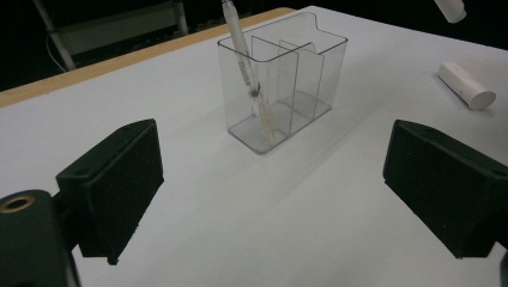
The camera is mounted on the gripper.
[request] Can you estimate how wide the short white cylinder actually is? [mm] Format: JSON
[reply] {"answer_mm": 29}
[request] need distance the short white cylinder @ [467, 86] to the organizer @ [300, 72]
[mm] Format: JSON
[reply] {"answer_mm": 239}
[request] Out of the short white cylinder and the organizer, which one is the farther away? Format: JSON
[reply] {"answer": "short white cylinder"}
